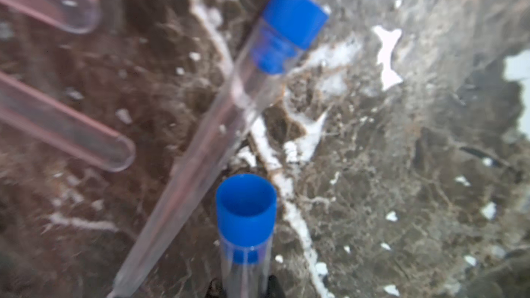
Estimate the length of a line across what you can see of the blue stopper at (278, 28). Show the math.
True size ≈ 1.6 cm
Edges: (261, 16), (307, 48)
Size in pixels = √((307 - 261)² + (48 - 16)²) = 56 px
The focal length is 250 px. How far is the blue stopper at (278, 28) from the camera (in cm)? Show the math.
Depth = focal length × true size / size in pixels = 250 × 1.6 / 56 = 7.1 cm
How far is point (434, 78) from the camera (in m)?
0.077
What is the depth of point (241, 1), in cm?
7.5
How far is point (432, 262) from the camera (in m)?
0.111
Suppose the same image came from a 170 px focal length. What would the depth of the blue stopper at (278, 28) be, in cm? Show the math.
Depth = focal length × true size / size in pixels = 170 × 1.6 / 56 = 4.9 cm
